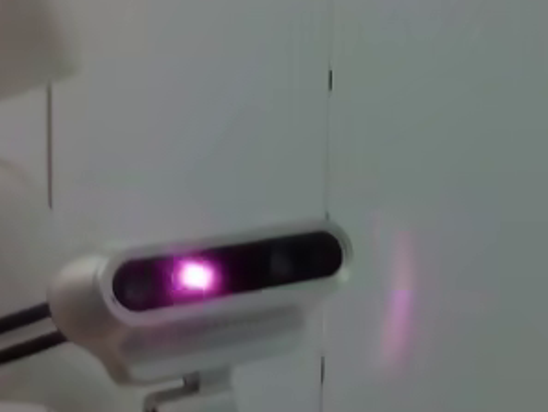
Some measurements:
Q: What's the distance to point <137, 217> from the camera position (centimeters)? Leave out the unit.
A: 144.1
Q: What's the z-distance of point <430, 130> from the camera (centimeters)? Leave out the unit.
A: 139.5
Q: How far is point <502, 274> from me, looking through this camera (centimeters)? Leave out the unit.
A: 140.0
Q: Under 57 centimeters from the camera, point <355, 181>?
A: No
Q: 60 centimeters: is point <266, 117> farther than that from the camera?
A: Yes
